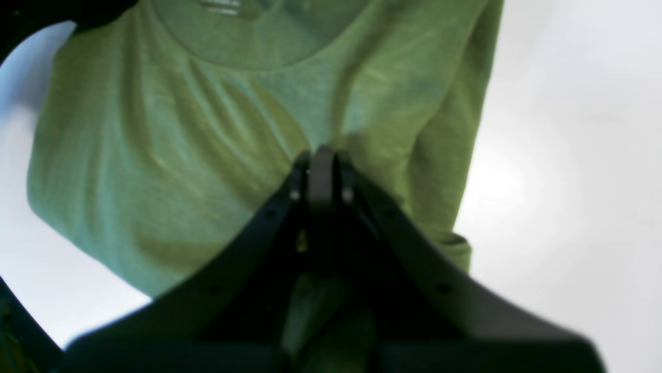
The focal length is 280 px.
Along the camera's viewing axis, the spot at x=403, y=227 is 3 in out.
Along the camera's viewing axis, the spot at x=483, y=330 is 2 in out.
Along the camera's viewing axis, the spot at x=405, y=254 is 3 in out.
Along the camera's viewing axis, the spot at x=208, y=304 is 2 in out.
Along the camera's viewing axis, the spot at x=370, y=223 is 3 in out.
